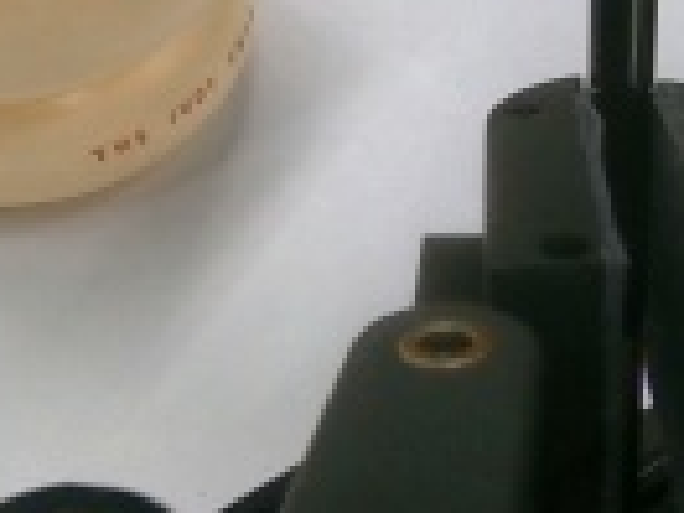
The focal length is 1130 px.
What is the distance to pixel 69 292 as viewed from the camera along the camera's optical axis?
9.79 inches

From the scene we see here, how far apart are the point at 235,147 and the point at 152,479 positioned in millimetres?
82

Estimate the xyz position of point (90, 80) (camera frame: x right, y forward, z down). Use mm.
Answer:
(-46, 226, -33)

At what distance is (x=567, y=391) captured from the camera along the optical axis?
80mm

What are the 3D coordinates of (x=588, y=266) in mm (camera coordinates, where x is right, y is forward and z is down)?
(17, 76, 1)

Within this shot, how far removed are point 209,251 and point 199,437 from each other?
44 mm

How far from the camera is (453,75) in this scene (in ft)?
0.93

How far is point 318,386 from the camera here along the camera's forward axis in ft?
0.78

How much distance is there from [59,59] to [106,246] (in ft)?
0.16

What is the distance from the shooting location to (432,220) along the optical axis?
260 millimetres

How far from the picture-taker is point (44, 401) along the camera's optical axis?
235 mm

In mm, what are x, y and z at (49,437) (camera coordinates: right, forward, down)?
(-55, 231, 35)

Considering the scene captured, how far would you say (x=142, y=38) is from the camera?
0.743ft

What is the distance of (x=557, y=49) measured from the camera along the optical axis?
29.1 cm

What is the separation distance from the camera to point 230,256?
0.25 m
